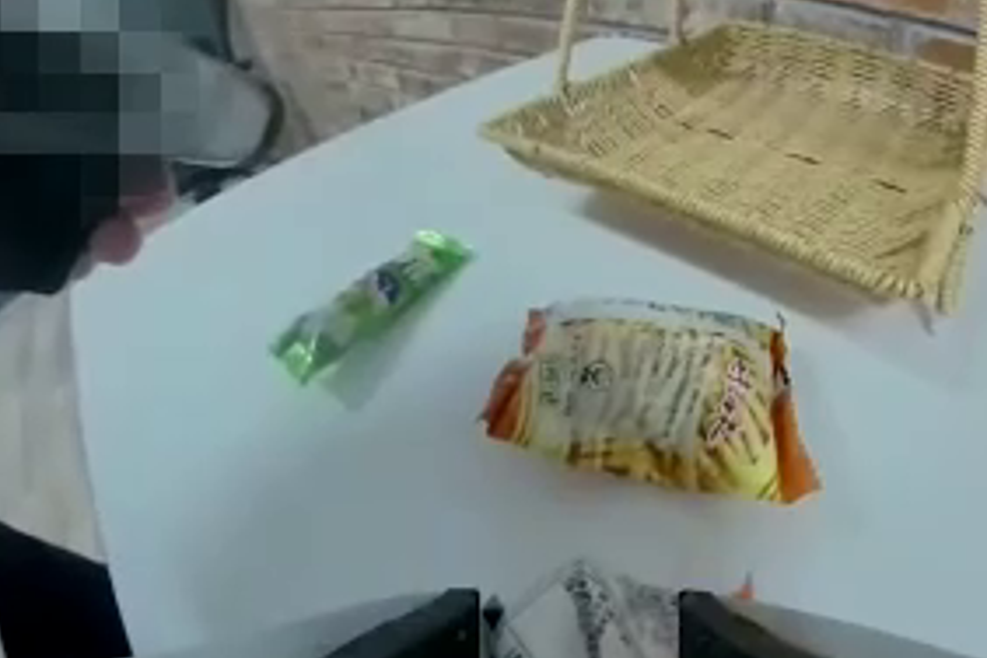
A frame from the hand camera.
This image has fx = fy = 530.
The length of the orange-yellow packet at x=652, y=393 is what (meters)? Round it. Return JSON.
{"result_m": 0.09}
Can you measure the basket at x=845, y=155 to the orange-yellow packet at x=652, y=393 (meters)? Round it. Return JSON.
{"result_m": 0.22}
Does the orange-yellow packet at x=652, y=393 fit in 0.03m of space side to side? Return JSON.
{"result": false}
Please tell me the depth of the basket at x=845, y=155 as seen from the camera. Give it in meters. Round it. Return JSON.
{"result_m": 0.28}
